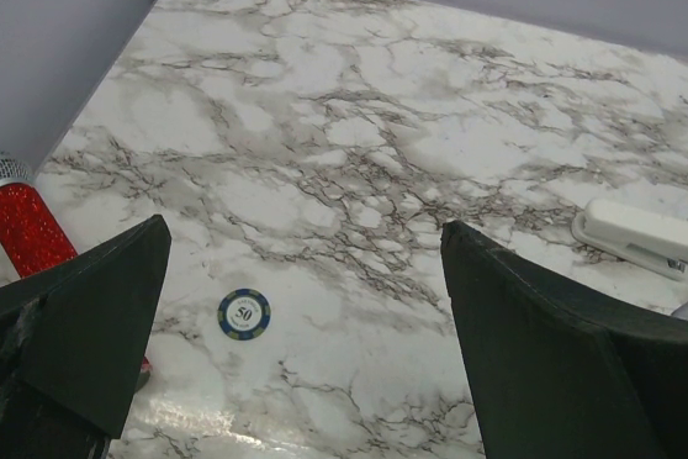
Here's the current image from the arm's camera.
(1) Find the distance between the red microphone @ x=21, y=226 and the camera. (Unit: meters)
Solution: Around 0.353 meters.
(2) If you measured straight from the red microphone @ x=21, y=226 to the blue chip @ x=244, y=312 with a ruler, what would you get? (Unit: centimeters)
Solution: Around 17.7 centimeters.
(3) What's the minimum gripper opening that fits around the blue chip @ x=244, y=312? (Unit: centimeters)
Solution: Around 4.0 centimeters.
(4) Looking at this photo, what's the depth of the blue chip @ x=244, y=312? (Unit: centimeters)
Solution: Around 36.9 centimeters.
